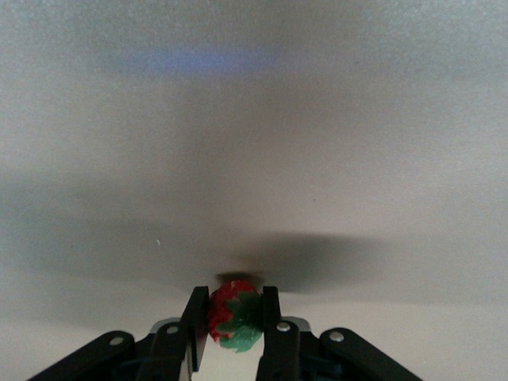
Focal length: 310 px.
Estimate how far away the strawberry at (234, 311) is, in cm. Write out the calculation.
Physical size ~ 3.2 cm
Edges: (234, 281), (234, 351)
Size in pixels = 351 - 281 = 70 px
Distance from the camera = focal length * physical size / size in pixels = 310 * 3.2 / 70 = 14.2 cm
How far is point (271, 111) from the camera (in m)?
0.11
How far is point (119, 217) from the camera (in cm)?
14.9
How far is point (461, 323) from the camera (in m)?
0.16
